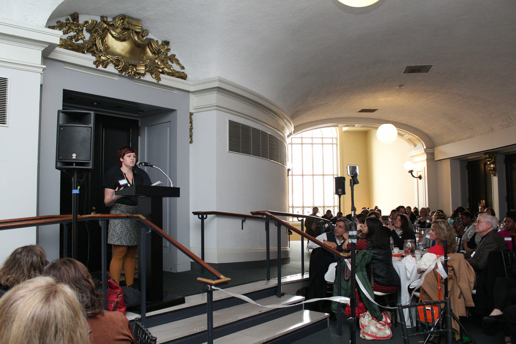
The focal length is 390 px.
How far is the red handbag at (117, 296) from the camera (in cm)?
303.3
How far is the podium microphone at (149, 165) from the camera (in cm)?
371.9
